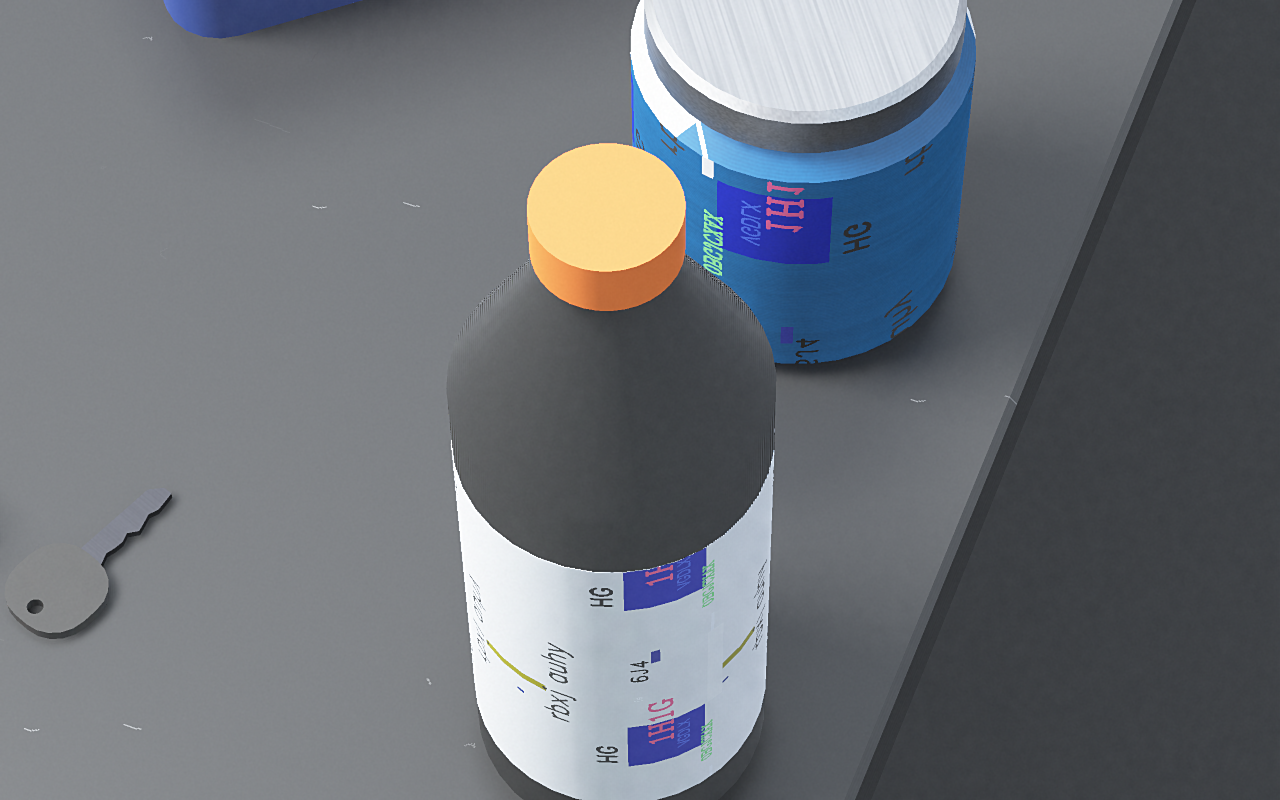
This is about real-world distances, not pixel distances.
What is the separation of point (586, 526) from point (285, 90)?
0.267 metres

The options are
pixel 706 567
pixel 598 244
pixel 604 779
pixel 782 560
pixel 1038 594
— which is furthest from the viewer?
pixel 1038 594

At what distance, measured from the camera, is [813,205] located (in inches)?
33.54

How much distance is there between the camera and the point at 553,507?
0.730m

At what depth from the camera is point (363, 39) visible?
0.972m

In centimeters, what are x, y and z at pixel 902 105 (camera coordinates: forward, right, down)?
(83.7, 5.9, -6.7)

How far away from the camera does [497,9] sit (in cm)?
97.7

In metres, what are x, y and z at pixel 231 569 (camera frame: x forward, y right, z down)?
(0.883, -0.098, 0.041)

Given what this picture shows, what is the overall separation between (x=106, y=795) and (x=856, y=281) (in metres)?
0.214

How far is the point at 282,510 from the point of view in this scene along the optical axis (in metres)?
0.892

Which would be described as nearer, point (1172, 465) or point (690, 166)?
point (690, 166)

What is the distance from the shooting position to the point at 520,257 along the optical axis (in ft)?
3.060

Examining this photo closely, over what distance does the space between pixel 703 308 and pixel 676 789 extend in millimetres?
151

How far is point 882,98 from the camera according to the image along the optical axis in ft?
2.733

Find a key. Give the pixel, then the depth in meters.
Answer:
(75,574), 0.880 meters

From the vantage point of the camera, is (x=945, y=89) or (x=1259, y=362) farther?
(x=1259, y=362)

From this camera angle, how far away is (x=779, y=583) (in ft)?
2.886

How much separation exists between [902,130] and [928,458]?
0.303ft
